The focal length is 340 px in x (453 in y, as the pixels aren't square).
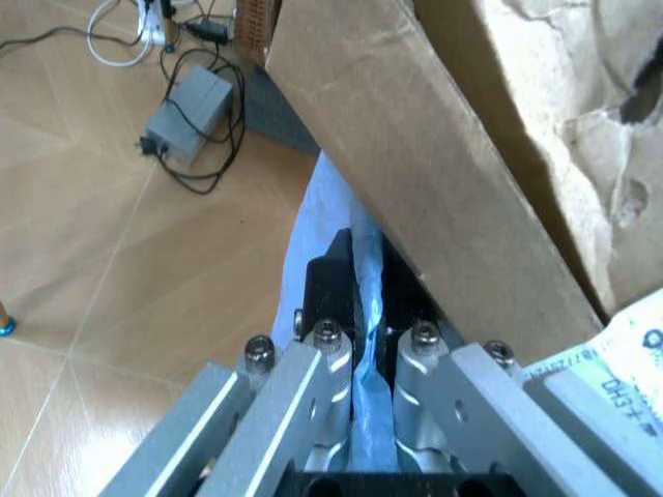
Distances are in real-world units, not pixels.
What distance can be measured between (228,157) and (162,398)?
1.677 ft

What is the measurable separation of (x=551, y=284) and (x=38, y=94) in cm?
120.2

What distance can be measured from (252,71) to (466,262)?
114.2 centimetres

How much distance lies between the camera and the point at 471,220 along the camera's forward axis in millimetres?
98

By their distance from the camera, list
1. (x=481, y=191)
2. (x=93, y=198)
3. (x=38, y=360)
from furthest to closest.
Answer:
(x=93, y=198) > (x=38, y=360) > (x=481, y=191)

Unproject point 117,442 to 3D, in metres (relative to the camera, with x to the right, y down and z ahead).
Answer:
(-0.400, 0.272, 0.635)

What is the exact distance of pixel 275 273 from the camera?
2.815 ft

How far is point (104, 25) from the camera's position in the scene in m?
1.053

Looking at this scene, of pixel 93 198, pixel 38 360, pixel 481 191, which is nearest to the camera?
pixel 481 191

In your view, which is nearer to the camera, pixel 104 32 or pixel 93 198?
pixel 93 198

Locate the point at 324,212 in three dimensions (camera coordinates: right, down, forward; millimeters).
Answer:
(-2, -13, 150)

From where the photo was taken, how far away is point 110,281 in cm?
74.8

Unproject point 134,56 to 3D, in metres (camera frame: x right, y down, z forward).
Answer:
(-0.599, -0.450, 1.029)

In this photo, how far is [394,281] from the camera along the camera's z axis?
11.5cm

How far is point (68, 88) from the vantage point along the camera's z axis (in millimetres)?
926

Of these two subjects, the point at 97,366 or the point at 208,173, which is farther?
the point at 208,173

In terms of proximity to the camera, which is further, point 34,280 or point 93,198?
point 93,198

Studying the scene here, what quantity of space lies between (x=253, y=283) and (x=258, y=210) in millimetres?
163

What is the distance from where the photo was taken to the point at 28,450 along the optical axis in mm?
591

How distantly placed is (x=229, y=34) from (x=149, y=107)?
370mm

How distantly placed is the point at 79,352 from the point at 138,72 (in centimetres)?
65.0

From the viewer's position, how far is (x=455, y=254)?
10.4cm

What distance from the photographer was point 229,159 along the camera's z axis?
0.961 metres
